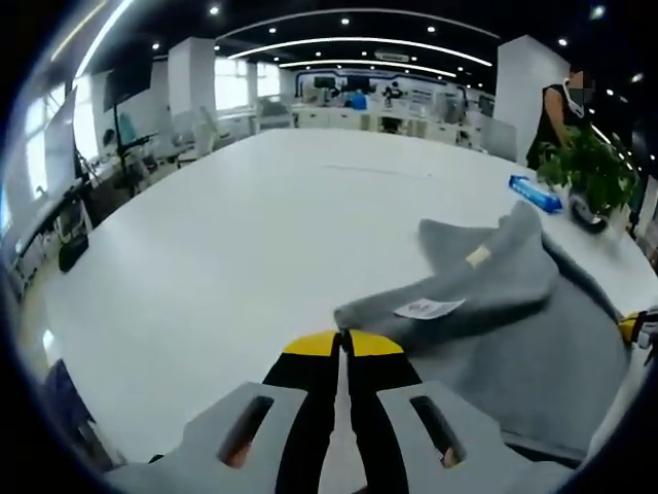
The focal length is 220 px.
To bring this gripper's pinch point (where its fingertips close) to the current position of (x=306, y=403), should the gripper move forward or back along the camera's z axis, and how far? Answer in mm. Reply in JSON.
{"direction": "back", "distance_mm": 69}

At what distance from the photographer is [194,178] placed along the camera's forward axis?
0.432 m

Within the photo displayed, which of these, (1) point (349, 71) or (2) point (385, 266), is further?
(1) point (349, 71)

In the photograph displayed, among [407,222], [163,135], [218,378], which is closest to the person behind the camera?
[218,378]

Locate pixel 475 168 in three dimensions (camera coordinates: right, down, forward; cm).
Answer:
(44.4, -22.5, 57.2)

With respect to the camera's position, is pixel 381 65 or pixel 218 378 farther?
pixel 381 65

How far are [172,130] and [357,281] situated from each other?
3.568 metres

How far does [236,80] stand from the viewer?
13.008 feet

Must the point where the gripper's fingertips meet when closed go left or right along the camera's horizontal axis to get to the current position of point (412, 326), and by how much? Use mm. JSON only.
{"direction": "right", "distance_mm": 56}

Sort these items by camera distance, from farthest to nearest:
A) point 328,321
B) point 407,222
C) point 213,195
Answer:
point 213,195
point 407,222
point 328,321

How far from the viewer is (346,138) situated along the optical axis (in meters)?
0.769

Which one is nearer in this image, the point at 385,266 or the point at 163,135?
the point at 385,266

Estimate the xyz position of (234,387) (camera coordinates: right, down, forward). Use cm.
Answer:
(-6.8, 9.9, 10.8)

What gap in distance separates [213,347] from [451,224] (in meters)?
0.313

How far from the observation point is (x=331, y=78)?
451.6 cm

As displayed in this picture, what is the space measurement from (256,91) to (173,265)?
6.509 m

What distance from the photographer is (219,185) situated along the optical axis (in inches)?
15.06

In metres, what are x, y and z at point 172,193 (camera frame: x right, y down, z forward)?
(-0.357, -0.096, 0.365)

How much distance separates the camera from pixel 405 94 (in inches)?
190.08

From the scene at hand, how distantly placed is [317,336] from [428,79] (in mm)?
6760

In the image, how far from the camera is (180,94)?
2316mm

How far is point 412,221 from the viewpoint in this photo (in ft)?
0.923

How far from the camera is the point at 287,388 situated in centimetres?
6.0

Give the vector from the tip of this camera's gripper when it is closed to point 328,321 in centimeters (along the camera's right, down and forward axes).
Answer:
(-0.4, 1.3, 3.5)

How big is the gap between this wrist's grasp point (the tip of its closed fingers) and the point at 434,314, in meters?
0.077

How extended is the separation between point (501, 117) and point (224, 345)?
165.29 inches

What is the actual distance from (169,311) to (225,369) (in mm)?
87
